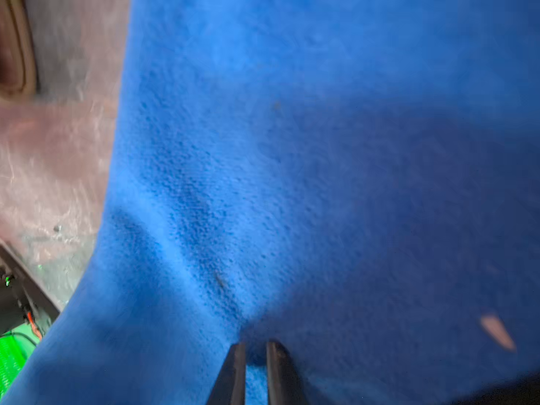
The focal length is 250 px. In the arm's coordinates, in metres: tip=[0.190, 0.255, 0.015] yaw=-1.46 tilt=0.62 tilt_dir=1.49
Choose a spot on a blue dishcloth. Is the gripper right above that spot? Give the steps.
Blue dishcloth: at (359, 187)
Going straight down, the gripper lands at: (254, 358)
Offset right in the image ≈ 0.027 m
Offset up in the image ≈ 0.066 m
Image right, in the arm's axes = (cos(yaw), sin(yaw)) = (cos(-1.46), sin(-1.46)) = (0.111, -0.994)
Image up, in the arm's axes = (-sin(yaw), cos(yaw)) = (0.994, 0.111)
Move = offset right × image right + offset up × image up = 0.027 × (0.111, -0.994) + 0.066 × (0.994, 0.111) = (0.069, -0.020) m
Target = tip + move = (0.190, 0.255) + (0.069, -0.020) = (0.259, 0.235) m
Length of the move = √(0.069² + (-0.020)²) = 0.072 m
Lined up (within 0.02 m)? 0.072 ≥ 0.02, so no
